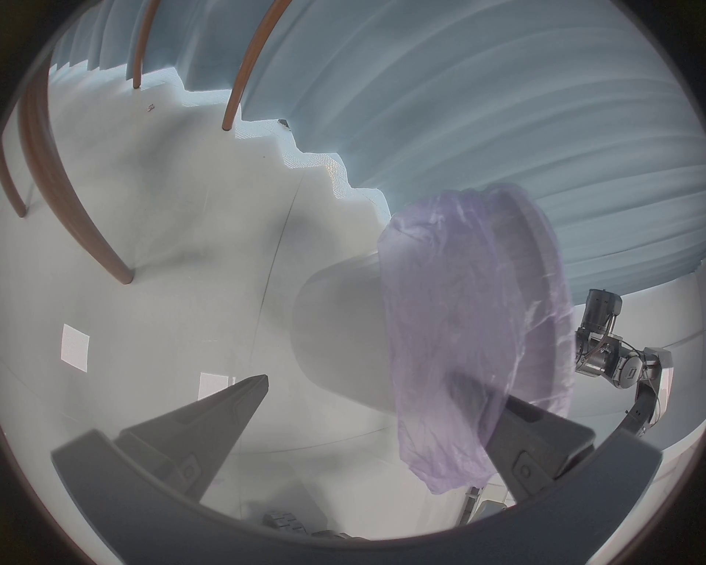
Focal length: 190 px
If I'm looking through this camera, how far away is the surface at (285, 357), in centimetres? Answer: 39.3 cm
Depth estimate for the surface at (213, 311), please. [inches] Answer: 12.2 in
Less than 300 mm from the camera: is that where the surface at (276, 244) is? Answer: no
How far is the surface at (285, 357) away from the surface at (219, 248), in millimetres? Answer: 268 mm
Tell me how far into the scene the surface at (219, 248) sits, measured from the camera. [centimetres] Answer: 33.3 cm
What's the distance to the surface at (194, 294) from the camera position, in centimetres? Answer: 29.0 cm
